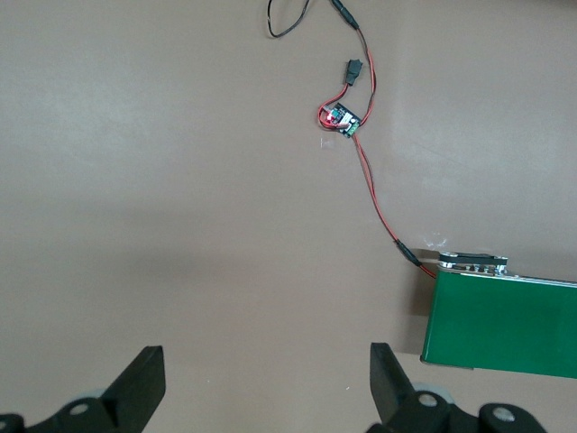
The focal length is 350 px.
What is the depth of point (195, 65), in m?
0.553
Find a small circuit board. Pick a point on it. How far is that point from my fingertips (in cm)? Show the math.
Where the fingertips would meet: pixel (269, 352), depth ≈ 16.4 cm
Small circuit board: pixel (339, 116), depth ≈ 55.4 cm
Forward = object depth - fingertip depth = 55.4 - 16.4 = 39.0 cm
Right of the fingertips ≈ 8.7 cm
Down from the fingertips ≈ -22.7 cm
Total distance = √(forward² + right² + down²) = √(39.0² + 8.7² + (-22.7)²) = 46.0 cm
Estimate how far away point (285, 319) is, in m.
0.609
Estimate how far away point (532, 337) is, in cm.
53.9
